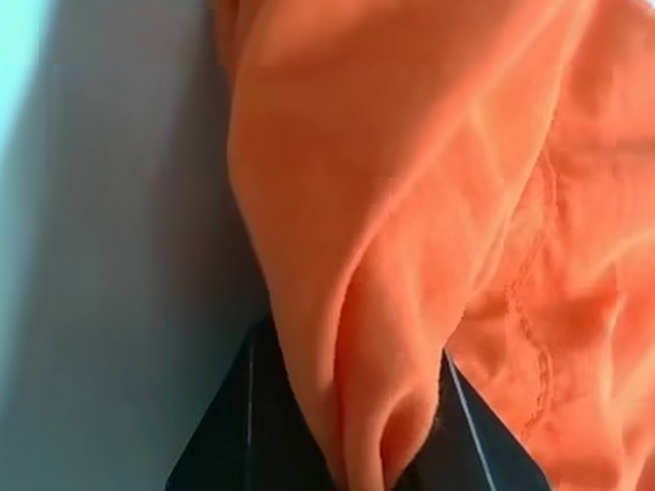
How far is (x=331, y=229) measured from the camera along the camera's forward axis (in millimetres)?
63

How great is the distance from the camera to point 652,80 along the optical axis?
0.130 metres

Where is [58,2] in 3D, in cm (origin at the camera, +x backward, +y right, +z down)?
(-6.9, -2.7, -2.5)

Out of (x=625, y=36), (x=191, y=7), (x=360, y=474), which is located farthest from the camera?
(x=625, y=36)

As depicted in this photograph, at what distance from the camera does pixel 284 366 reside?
0.067 metres

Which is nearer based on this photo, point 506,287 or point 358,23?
point 358,23

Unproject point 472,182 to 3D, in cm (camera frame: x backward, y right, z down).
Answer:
(-7.8, 1.6, -0.7)

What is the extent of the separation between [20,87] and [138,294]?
26 millimetres

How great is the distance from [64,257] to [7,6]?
0.025 metres

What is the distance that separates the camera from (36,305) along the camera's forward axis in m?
0.069

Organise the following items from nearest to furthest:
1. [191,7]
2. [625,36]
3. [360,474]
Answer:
[360,474] < [191,7] < [625,36]

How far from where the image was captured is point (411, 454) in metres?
0.062

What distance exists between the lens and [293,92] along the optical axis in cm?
6.8

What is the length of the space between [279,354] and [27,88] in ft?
0.118

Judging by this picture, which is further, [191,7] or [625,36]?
[625,36]

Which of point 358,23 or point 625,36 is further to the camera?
point 625,36

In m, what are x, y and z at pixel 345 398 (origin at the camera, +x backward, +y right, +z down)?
(-0.062, 0.002, 0.014)

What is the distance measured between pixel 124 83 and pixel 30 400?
0.035 meters

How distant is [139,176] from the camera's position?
0.077m

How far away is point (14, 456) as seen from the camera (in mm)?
68

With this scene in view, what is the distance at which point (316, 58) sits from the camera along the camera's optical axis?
0.226 ft
